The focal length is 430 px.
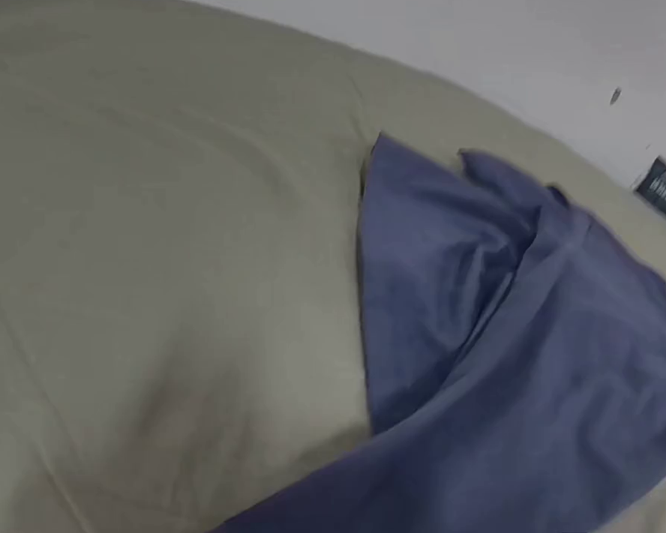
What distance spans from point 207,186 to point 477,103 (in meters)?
0.400

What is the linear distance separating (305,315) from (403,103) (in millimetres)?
297

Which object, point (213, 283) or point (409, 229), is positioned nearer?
point (213, 283)

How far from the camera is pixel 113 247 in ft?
0.574

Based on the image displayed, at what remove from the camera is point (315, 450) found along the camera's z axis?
0.140 meters

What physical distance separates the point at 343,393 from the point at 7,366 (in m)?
0.130

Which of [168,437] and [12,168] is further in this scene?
[12,168]

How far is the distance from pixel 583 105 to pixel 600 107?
49 millimetres

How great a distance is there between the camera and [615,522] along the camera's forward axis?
15.6cm

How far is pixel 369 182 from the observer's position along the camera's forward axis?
26.1cm

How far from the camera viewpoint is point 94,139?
0.743ft

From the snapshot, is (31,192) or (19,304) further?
(31,192)

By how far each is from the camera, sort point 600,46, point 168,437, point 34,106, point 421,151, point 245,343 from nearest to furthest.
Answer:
point 168,437 → point 245,343 → point 34,106 → point 421,151 → point 600,46

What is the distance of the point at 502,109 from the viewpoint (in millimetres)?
532

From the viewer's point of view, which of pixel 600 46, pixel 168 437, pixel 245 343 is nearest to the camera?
pixel 168 437

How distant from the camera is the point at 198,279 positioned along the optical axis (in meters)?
0.177

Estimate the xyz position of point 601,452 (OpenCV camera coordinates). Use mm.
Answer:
(139, 87, 176)

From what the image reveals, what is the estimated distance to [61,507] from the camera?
0.323 feet

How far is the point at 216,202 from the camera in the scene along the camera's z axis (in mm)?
214

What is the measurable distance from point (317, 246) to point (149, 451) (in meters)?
0.126

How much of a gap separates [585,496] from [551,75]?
1009 millimetres

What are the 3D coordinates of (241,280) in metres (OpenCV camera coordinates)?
(-0.040, 0.006, 0.183)

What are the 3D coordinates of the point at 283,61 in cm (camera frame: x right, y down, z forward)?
(-4.4, -20.4, 39.3)
